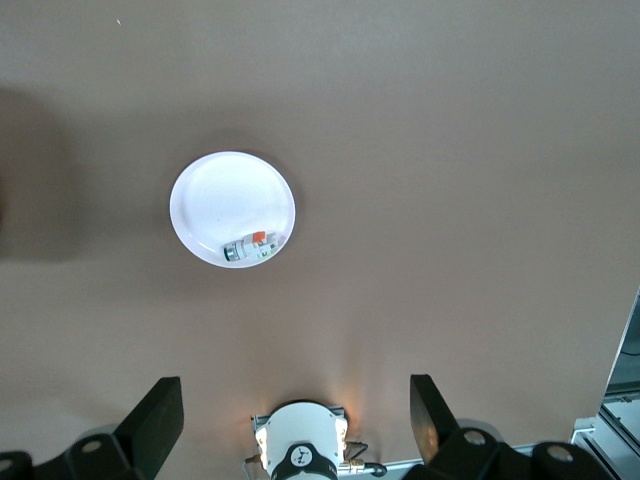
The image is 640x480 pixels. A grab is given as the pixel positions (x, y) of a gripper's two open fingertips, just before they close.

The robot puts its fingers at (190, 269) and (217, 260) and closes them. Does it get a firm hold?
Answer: No

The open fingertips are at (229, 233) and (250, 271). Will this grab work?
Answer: Yes

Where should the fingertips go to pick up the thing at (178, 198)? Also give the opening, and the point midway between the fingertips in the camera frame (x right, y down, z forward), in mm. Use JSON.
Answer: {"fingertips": [[235, 271], [237, 229]], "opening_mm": 73, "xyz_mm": [-136, 15, 613]}

